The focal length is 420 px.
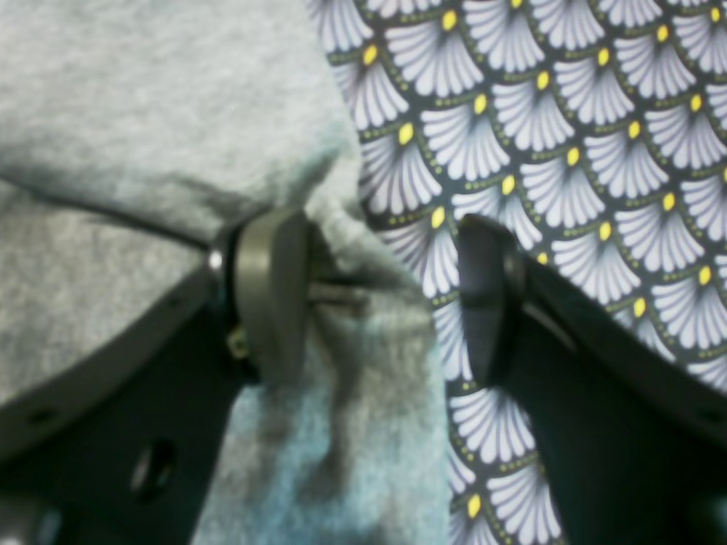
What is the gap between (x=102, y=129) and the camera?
0.353ft

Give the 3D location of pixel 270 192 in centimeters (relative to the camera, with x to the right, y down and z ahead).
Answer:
(-2.5, -2.2, 11.3)

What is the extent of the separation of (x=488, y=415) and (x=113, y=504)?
9.9 cm

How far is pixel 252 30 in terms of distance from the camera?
117mm

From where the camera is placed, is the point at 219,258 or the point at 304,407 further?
the point at 304,407

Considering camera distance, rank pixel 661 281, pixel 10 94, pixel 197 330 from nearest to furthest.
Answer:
pixel 197 330
pixel 10 94
pixel 661 281

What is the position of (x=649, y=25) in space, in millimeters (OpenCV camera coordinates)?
(101, -88, 142)

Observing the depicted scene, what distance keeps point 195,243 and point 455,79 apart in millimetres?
91

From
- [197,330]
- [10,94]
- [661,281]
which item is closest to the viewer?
[197,330]

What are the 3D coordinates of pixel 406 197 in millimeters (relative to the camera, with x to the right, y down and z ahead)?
(13, -22, 122)

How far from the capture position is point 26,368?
0.103 m

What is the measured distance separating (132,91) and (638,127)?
15.7 centimetres

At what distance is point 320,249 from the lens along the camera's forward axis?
0.112m

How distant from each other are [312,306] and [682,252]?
0.415 ft

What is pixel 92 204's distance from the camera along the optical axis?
0.108 metres

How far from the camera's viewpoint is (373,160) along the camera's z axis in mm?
121

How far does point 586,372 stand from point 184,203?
99 millimetres

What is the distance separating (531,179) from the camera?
13.0cm

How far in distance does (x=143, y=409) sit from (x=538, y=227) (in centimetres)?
11.6

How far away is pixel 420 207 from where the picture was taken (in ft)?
0.403

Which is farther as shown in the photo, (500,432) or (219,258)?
(500,432)

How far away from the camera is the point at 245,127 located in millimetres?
114

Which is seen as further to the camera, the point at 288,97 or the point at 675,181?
the point at 675,181
